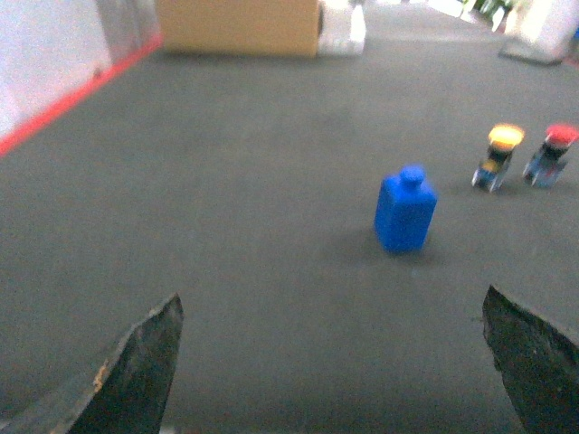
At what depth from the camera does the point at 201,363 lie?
1.009 feet

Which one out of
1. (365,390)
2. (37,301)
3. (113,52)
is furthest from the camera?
(113,52)

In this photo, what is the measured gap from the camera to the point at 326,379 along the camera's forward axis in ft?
0.983

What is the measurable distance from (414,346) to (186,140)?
0.486m

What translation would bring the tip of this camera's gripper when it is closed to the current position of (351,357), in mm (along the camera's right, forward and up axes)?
(37, 213, -90)

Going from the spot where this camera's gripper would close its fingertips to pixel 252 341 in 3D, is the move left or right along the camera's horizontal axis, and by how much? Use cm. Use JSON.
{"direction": "left", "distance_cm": 4.8}

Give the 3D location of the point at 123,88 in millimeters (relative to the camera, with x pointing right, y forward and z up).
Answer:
(-395, 828, 315)

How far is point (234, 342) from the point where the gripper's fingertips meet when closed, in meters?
0.245

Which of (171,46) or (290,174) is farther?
(171,46)

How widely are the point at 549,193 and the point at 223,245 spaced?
1.463 feet

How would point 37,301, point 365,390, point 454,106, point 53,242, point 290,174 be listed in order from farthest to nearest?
point 454,106, point 290,174, point 53,242, point 37,301, point 365,390

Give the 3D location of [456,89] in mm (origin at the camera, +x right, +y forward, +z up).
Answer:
(378, 868, 326)

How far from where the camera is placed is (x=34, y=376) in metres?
0.293

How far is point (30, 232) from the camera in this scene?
42.2cm

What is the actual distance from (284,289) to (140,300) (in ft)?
0.455

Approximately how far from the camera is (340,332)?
1.088ft

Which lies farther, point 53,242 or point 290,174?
point 290,174

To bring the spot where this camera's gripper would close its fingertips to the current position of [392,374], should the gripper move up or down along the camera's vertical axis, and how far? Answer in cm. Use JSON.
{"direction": "down", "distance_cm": 10.1}

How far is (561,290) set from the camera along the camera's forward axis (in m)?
0.369

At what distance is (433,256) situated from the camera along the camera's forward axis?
405 mm

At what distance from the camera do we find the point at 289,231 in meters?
0.433

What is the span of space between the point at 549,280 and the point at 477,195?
0.154 metres

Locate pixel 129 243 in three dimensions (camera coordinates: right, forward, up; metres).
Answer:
(-0.189, 0.411, -0.020)

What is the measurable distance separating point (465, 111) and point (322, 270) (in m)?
0.566

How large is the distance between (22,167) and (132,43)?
73.3 centimetres

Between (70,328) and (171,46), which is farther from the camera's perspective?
(171,46)

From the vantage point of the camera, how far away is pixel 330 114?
71.9 cm
